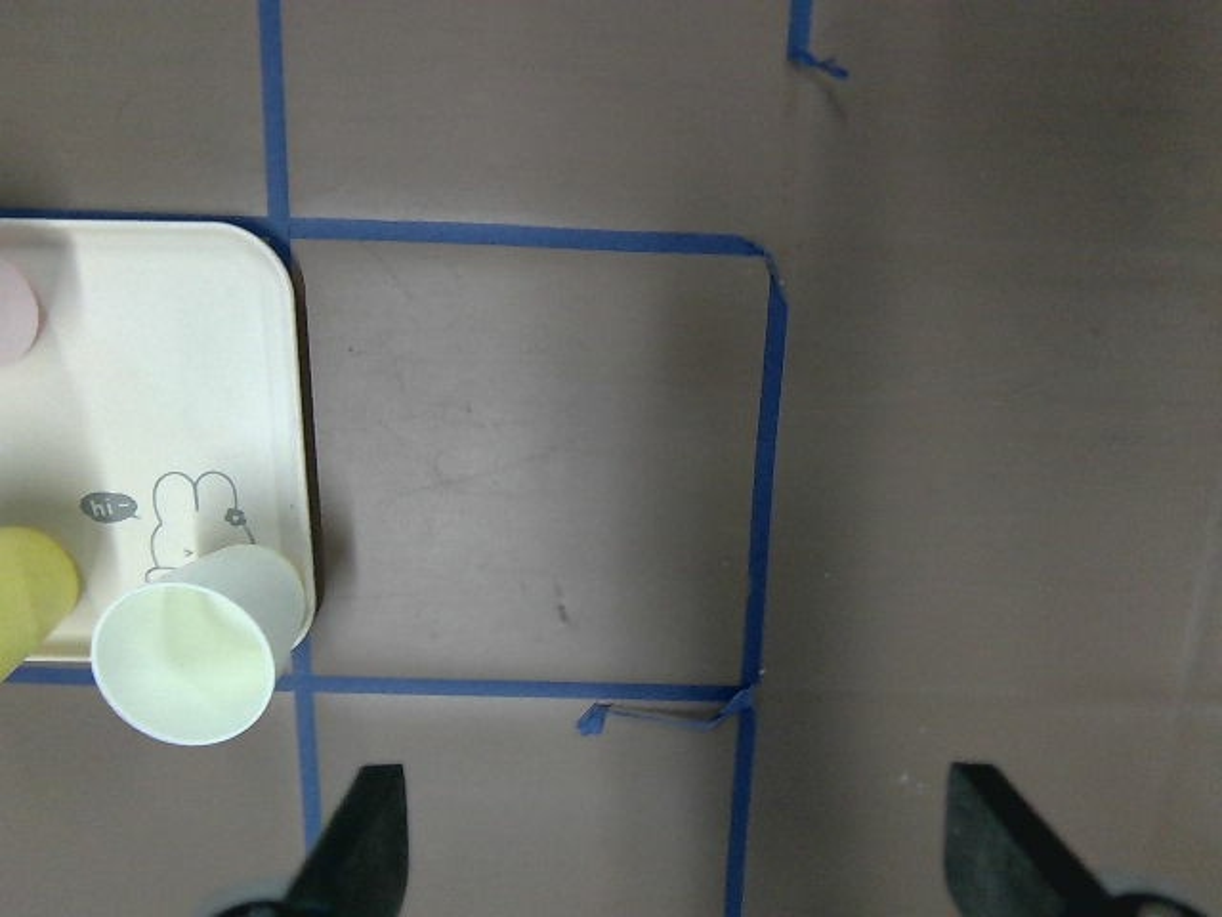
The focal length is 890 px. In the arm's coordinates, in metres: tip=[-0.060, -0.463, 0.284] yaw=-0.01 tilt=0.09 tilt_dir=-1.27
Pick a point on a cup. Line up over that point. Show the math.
Cup: at (193, 648)
Spot straight below the gripper: (627, 462)
Gap right in the image ≈ -0.219 m
Gap up in the image ≈ -0.084 m
Image right, in the arm's axes = (cos(yaw), sin(yaw)) = (cos(-0.01), sin(-0.01)) = (1.000, -0.010)
Image up, in the arm's axes = (-sin(yaw), cos(yaw)) = (0.010, 1.000)
Move = gap right × image right + gap up × image up = -0.219 × (1.000, -0.010) + (-0.084) × (0.010, 1.000) = (-0.220, -0.082) m
Goal = tip + move = (-0.060, -0.463) + (-0.220, -0.082) = (-0.280, -0.545) m
Length of the move = √((-0.220)² + (-0.082)²) = 0.235 m
Lined up already (within 0.02 m)? 0.235 ≥ 0.02, so no
